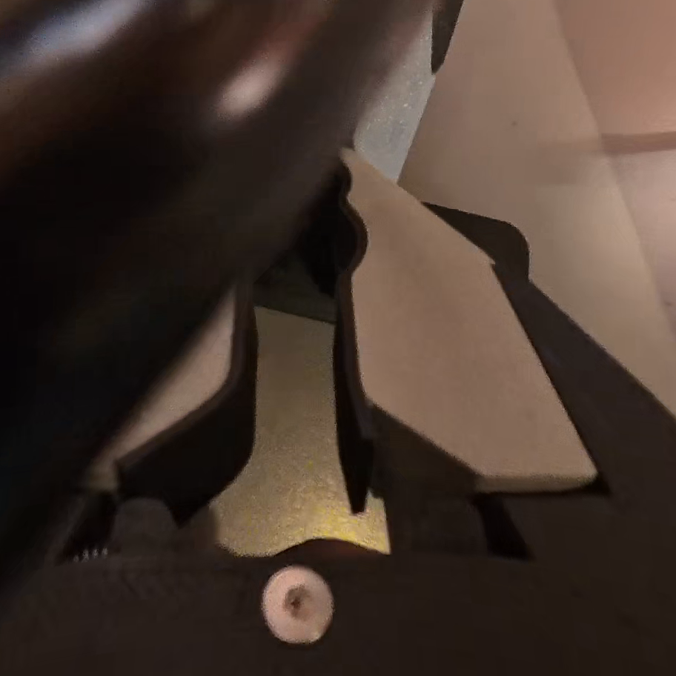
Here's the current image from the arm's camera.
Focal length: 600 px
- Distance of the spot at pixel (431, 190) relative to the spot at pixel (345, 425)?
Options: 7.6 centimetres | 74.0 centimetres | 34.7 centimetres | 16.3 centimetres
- 16.3 centimetres
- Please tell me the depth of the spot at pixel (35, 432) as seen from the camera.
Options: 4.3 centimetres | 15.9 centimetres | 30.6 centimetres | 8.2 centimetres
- 4.3 centimetres
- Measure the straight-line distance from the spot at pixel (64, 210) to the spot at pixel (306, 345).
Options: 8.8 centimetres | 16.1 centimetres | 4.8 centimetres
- 16.1 centimetres
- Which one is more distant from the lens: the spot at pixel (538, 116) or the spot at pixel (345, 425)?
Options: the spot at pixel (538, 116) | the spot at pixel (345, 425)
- the spot at pixel (538, 116)
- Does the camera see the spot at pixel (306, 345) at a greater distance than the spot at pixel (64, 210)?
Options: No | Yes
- Yes
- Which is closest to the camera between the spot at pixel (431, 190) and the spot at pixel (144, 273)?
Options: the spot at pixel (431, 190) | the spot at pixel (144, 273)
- the spot at pixel (144, 273)
